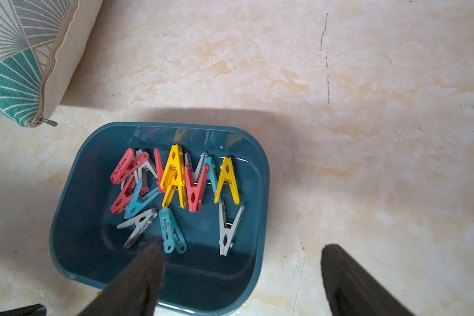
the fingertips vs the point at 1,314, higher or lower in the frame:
higher
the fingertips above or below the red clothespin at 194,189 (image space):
below
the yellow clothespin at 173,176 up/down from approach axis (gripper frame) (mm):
70 down
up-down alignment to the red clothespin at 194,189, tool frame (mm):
73 down
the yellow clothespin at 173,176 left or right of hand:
left
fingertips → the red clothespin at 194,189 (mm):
169
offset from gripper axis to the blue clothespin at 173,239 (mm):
78 left, 118 down
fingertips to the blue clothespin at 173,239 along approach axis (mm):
113
